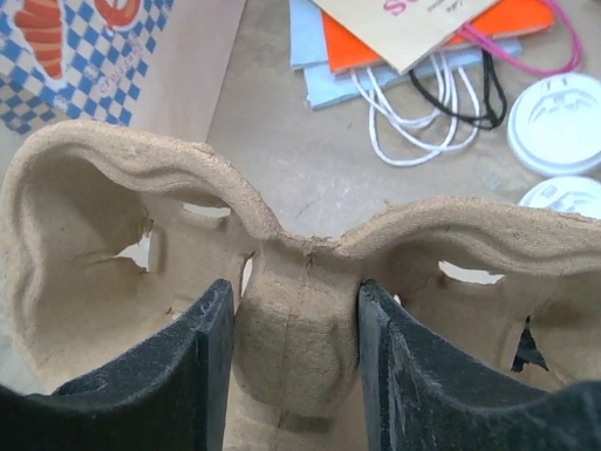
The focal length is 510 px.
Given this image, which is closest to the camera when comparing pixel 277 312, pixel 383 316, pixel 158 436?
pixel 158 436

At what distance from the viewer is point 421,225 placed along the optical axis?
5.10 inches

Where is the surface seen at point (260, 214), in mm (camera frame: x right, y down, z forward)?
(-10, -3, 133)

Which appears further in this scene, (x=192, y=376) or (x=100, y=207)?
(x=100, y=207)

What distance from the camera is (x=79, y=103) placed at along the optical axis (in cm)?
37.4

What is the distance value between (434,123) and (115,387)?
45.0 cm

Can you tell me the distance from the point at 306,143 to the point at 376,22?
0.437 ft

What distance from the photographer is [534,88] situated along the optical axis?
43.2cm

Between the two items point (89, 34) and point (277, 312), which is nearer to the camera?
point (277, 312)

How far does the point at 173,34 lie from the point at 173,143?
366 mm

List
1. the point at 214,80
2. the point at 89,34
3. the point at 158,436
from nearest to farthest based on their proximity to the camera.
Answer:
the point at 158,436 < the point at 89,34 < the point at 214,80

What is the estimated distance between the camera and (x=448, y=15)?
47.5cm

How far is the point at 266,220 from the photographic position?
134mm

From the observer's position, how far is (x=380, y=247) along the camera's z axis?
134 mm

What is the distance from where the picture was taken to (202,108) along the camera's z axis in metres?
0.519

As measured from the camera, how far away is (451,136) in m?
0.467

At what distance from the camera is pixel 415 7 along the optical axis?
0.488m

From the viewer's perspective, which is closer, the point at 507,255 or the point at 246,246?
the point at 507,255

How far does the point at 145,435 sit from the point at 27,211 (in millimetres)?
131

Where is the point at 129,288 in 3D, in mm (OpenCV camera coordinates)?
(-68, 25, 203)

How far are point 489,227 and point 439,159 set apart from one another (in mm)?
356

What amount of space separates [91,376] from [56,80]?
33.1cm

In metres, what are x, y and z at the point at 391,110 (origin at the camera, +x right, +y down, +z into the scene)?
(0.084, -0.105, 0.470)
